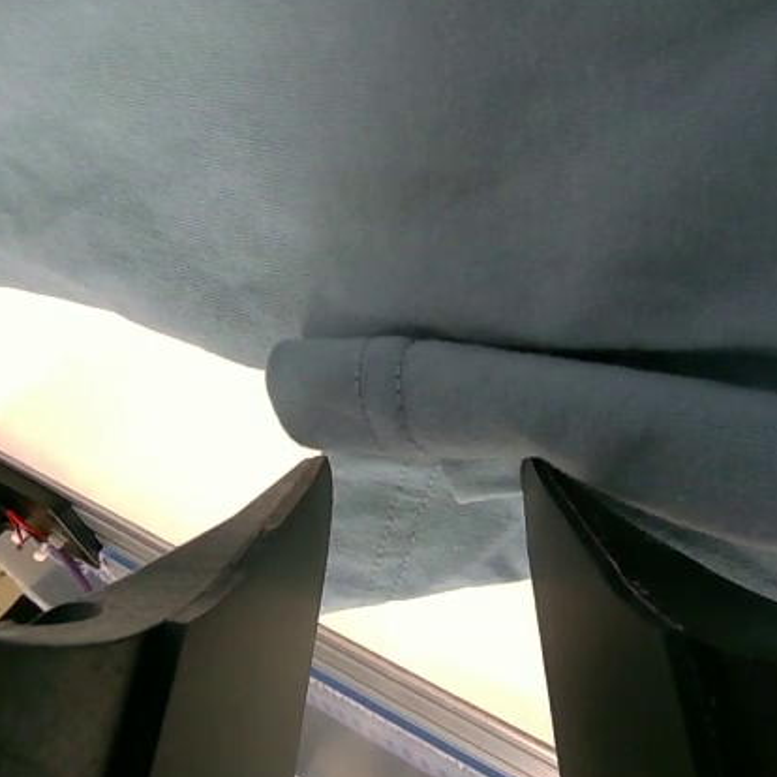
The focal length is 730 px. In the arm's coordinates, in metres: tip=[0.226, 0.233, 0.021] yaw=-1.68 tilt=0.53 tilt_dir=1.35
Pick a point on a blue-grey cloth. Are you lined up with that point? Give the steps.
Blue-grey cloth: pixel (661, 207)
Going straight down, the gripper lands at: (432, 467)
Gap right in the image ≈ 0.032 m
Gap up in the image ≈ 0.070 m
Image right, in the arm's axes = (cos(yaw), sin(yaw)) = (cos(-1.68), sin(-1.68)) = (-0.109, -0.994)
Image up, in the arm's axes = (-sin(yaw), cos(yaw)) = (0.994, -0.109)
Move = gap right × image right + gap up × image up = 0.032 × (-0.109, -0.994) + 0.070 × (0.994, -0.109) = (0.066, -0.039) m
New position = tip + move = (0.226, 0.233) + (0.066, -0.039) = (0.292, 0.194) m
Length of the move = √(0.066² + (-0.039)²) = 0.077 m
Lined up (within 0.02 m)? 0.077 ≥ 0.02, so no
